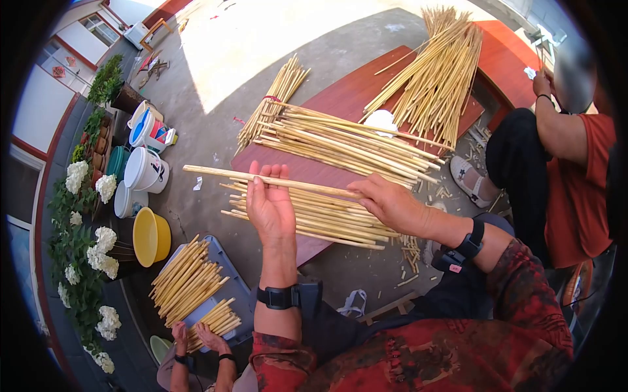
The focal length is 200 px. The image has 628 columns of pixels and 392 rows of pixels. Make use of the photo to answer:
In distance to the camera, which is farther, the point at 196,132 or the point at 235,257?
the point at 196,132

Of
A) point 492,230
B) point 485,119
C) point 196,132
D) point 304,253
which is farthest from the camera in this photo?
point 196,132

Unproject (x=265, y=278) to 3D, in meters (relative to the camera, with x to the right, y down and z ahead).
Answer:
(-0.076, 0.132, 0.288)

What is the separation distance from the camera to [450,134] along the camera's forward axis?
20.57 inches

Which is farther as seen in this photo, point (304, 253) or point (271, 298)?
point (304, 253)

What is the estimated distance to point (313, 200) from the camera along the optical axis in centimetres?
56.5

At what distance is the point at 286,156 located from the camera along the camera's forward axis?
0.644 metres

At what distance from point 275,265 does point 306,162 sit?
39.7cm

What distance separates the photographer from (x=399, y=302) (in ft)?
1.990

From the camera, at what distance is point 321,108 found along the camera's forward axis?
0.661 meters

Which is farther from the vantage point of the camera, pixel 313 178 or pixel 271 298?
pixel 313 178

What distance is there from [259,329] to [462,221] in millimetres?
367

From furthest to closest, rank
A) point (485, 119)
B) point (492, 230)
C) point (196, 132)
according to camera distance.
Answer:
point (196, 132) > point (485, 119) > point (492, 230)

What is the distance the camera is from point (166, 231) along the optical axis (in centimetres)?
92.2

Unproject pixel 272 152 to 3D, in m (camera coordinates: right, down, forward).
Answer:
(-0.144, -0.144, 0.667)

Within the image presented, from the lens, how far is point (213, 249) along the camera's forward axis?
835 mm

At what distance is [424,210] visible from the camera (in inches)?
10.69

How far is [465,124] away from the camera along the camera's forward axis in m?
0.518

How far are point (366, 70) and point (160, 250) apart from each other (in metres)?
1.318

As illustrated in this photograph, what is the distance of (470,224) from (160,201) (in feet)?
4.955

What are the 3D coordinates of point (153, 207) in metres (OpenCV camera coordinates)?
(-1.117, 0.089, 1.067)

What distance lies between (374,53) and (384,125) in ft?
2.165

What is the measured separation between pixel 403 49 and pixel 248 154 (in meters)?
0.775
